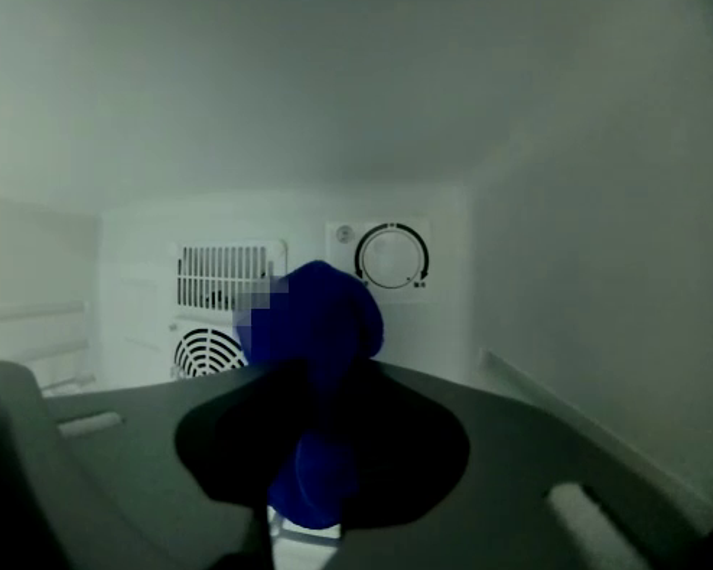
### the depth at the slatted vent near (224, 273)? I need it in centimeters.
roughly 13.8 cm

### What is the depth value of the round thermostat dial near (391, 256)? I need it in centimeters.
roughly 13.2 cm

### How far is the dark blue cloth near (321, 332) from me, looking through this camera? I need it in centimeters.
roughly 9.3 cm

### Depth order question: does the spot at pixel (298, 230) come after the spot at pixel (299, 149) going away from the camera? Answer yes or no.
yes

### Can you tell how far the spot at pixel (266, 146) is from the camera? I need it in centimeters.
roughly 8.0 cm

